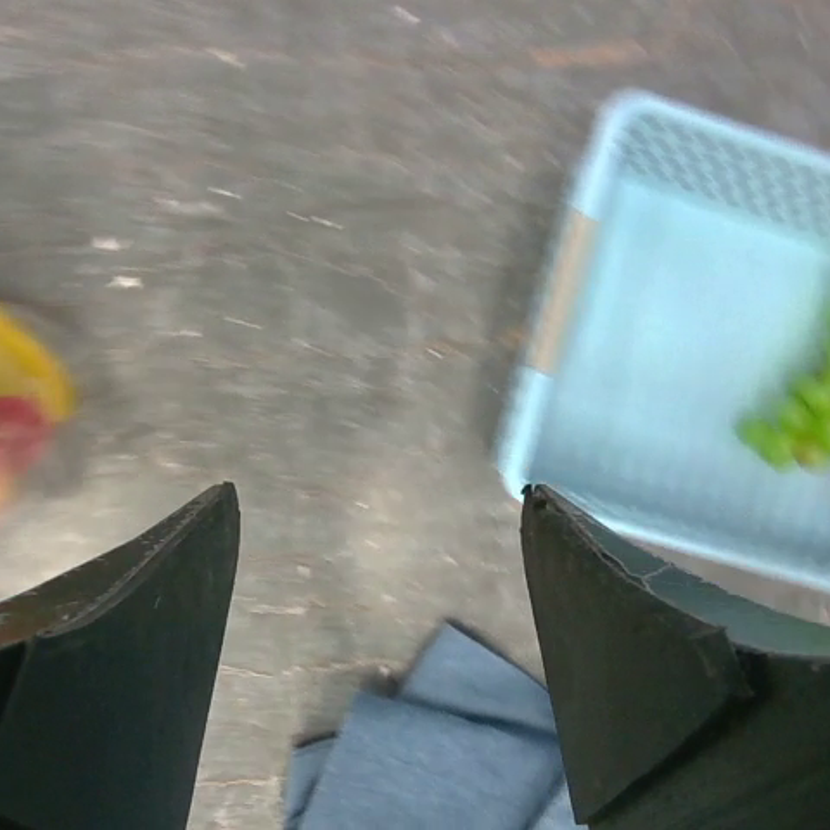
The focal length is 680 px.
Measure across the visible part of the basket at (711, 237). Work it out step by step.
Physical span ≈ 21.2 cm
Edges: (707, 558), (827, 154)
Span in the image = sqrt((827 - 707)^2 + (558 - 154)^2) = 421 px
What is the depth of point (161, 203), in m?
0.39
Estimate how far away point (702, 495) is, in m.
0.42
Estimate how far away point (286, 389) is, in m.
0.40
